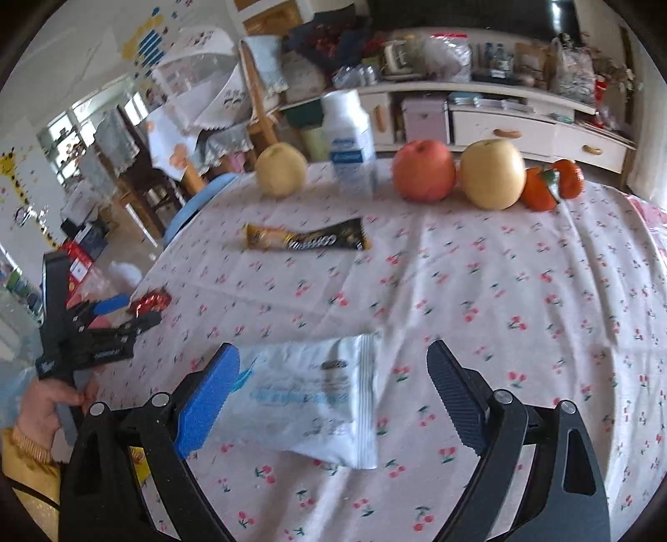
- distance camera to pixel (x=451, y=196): 273 millimeters
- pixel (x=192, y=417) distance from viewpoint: 66 millimeters
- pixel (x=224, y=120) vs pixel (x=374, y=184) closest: Pixel (x=374, y=184)
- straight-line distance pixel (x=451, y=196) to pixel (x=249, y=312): 258 millimeters
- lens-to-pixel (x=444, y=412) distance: 138 millimeters
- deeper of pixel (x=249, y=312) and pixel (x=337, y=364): Pixel (x=249, y=312)
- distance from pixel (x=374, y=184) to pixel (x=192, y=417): 309 millimeters
